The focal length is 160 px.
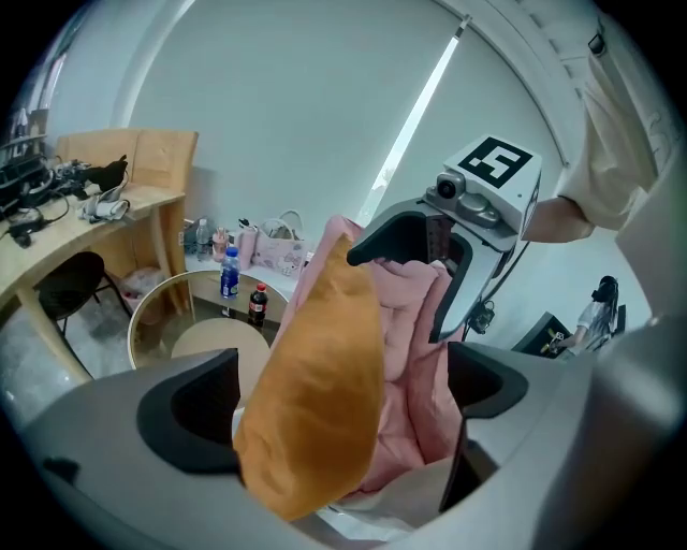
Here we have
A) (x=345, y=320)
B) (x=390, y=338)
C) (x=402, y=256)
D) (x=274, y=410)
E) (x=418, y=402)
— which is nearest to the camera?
(x=274, y=410)

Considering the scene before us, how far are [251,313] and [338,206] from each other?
2.317 ft

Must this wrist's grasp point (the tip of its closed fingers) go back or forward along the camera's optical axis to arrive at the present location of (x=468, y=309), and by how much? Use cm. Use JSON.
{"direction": "back", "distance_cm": 2.3}

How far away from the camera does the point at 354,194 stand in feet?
2.846

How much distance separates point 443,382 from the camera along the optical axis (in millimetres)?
430

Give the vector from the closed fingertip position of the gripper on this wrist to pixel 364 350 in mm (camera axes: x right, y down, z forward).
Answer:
(20, 65, 118)

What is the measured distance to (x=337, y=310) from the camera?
0.256 meters

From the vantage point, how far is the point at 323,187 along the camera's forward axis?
2.695ft

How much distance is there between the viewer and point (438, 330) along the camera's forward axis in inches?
3.51

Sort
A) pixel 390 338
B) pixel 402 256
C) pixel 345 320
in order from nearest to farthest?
pixel 402 256
pixel 345 320
pixel 390 338

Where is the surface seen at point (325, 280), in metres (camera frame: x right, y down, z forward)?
(-0.038, 0.018, 0.306)

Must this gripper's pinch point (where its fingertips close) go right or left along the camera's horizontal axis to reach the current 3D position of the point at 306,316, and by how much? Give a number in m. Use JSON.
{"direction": "left", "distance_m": 0.071}

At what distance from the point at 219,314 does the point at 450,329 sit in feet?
3.462

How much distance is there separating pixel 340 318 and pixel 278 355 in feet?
0.346

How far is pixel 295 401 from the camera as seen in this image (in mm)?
147

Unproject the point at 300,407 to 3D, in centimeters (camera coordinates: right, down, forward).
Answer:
(-5.0, 14.9, 14.3)

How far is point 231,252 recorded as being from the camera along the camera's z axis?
0.474 metres

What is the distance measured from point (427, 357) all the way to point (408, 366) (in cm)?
8.6

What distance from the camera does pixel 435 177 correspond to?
0.794m

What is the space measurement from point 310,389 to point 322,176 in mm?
900

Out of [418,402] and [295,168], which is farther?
[295,168]

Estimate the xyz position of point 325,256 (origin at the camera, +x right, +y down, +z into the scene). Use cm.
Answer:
(-6.0, -4.6, 47.9)

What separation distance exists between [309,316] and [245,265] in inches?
28.83

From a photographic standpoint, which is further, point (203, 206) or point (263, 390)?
point (203, 206)

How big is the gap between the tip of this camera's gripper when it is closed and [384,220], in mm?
130

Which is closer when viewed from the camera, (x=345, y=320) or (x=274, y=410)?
(x=274, y=410)

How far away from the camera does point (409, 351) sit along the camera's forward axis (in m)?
0.581
